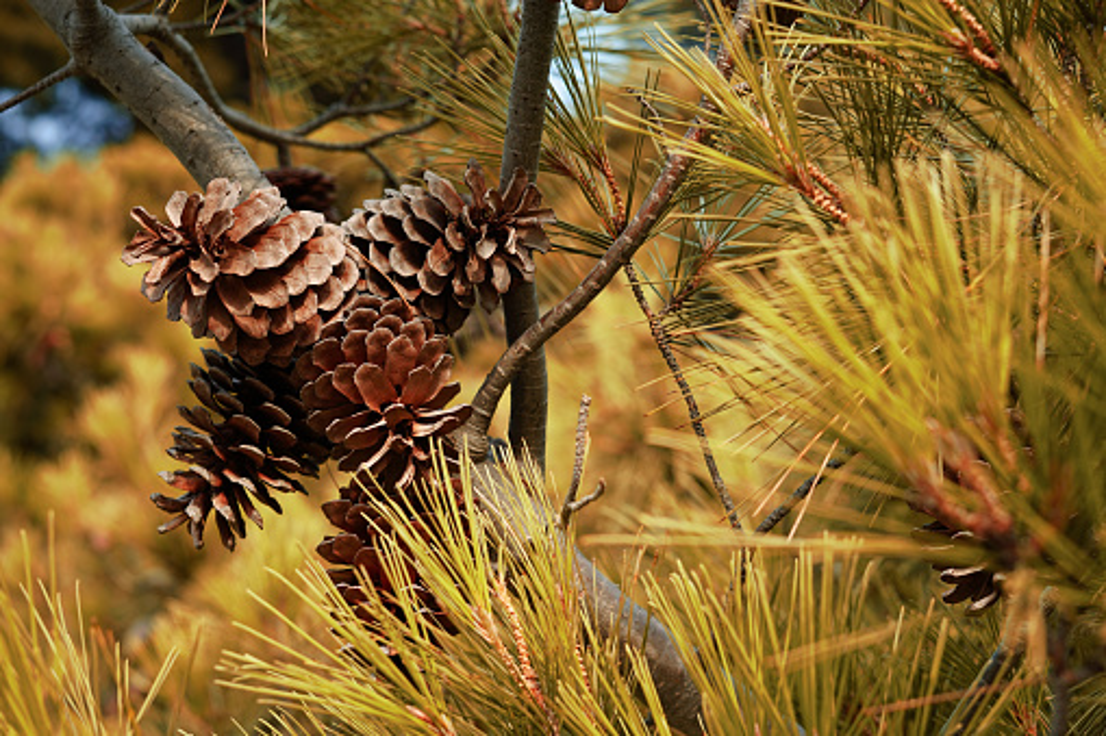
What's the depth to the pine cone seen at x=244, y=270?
Around 16.9 in.
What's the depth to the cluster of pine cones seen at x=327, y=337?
Around 17.0 in.
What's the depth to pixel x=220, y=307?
Around 16.9 in.
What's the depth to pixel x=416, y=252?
Around 17.8 in.
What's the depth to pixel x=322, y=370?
Around 17.0 in.
